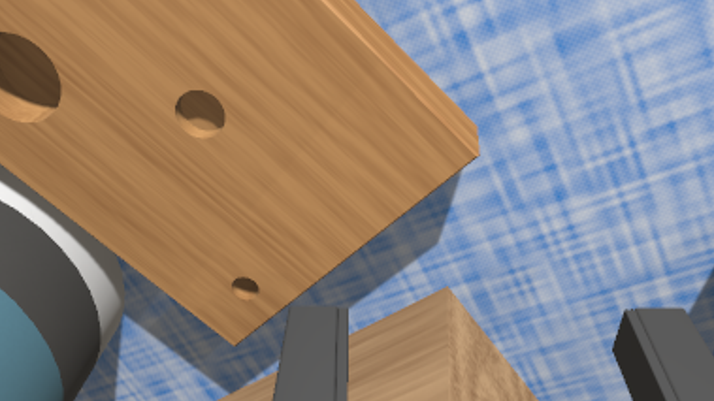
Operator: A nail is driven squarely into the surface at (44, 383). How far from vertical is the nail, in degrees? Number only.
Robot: 90
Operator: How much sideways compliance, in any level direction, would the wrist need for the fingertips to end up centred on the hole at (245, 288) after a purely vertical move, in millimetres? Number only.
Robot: 51
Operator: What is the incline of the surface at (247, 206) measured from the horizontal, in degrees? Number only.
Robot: 0
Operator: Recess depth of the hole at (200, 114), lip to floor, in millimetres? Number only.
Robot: 3
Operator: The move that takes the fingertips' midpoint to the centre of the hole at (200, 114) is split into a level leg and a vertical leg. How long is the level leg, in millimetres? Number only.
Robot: 61
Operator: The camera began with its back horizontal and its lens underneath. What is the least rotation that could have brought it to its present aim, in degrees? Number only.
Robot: 30
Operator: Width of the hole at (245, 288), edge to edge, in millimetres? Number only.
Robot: 6
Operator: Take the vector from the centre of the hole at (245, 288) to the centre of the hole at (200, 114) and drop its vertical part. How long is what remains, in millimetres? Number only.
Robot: 41
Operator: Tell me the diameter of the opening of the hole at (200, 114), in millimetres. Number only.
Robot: 10
